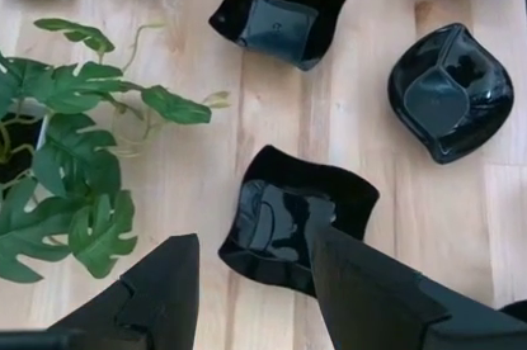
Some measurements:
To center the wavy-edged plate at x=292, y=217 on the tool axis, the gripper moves 47mm to the right and 81mm down.
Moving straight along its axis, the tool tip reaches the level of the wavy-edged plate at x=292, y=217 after 172mm.
